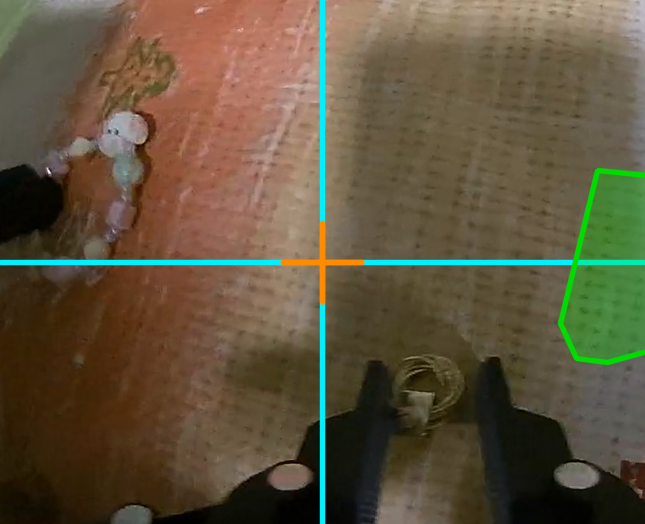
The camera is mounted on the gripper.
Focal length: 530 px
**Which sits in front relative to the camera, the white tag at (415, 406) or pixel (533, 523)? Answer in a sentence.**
It looks like pixel (533, 523) is nearer.

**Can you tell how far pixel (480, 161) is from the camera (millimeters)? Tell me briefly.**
Maybe 132 mm.

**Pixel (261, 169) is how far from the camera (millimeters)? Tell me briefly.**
Looks like 152 mm.

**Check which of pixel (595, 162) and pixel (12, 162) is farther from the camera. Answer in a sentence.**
The farther one is pixel (12, 162).

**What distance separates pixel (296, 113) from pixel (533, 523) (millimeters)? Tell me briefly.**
Best guess: 127 mm.

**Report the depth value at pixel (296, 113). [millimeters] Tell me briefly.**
154 mm, roughly.

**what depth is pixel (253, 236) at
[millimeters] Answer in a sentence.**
Pixel (253, 236) sits about 146 mm away.

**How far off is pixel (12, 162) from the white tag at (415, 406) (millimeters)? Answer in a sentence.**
The distance is about 190 mm.

